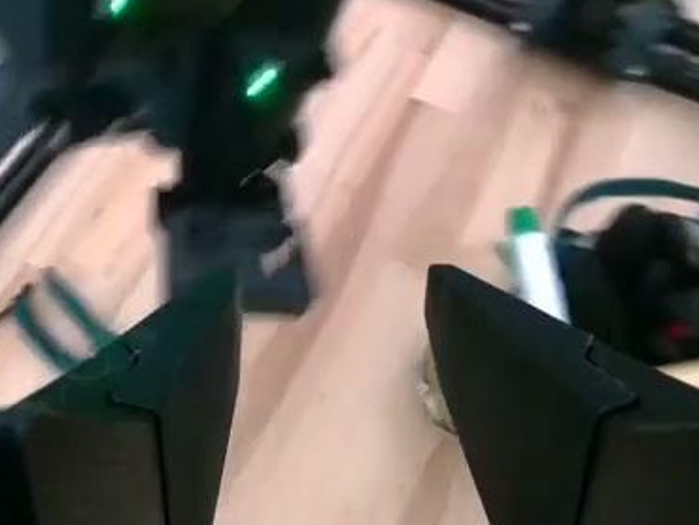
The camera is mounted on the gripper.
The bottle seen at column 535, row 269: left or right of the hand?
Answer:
Right.
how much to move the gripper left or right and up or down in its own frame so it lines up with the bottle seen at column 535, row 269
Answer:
Right 11.6 cm, then down 8.6 cm.
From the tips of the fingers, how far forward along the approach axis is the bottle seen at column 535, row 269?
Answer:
Approximately 17.7 cm.
